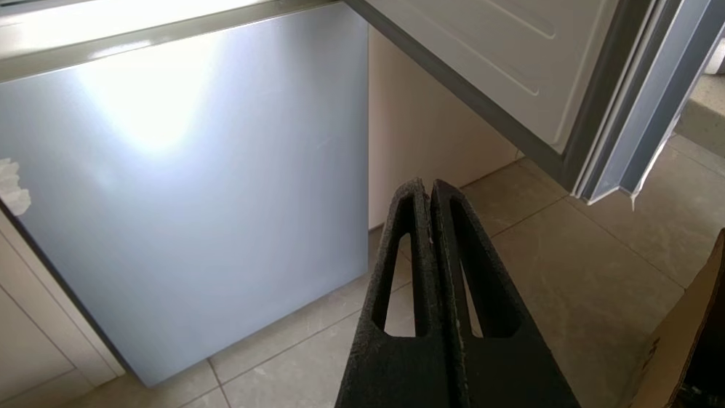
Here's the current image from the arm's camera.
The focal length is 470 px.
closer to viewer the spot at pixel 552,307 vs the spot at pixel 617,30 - the spot at pixel 617,30
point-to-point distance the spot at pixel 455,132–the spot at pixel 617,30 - 971 millimetres
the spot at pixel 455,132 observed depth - 1288 millimetres
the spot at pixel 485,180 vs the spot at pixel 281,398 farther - the spot at pixel 485,180
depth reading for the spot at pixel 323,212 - 1064 millimetres
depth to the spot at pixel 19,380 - 1003 millimetres
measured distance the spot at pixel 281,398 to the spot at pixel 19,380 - 533 millimetres
